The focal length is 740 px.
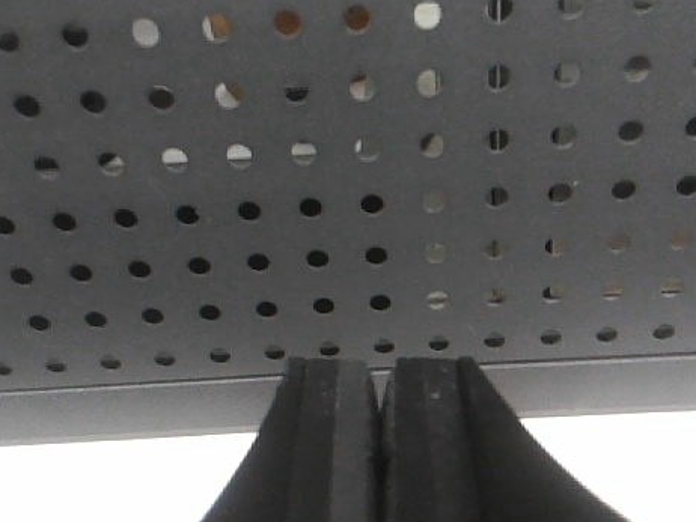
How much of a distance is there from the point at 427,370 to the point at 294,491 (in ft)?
0.096

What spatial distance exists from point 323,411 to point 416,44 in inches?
3.85

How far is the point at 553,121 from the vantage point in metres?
0.173

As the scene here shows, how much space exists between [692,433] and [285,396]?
0.599 ft

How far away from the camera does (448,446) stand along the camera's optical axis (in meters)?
0.088

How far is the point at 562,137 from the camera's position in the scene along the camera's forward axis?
0.174 m

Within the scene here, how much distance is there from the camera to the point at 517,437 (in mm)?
88

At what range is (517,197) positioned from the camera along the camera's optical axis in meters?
0.183

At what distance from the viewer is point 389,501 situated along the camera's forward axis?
81 mm

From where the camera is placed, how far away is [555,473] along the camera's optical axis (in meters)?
0.083

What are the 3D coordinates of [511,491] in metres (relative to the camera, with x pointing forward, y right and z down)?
(0.077, 0.017, 0.023)

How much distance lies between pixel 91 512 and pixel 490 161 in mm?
163

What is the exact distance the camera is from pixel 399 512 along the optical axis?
0.078m

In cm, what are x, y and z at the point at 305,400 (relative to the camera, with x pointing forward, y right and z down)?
(9.8, -0.5, 1.8)

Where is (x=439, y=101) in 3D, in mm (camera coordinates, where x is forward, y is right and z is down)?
(167, 21, -36)

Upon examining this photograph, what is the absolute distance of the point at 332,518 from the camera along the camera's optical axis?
76mm
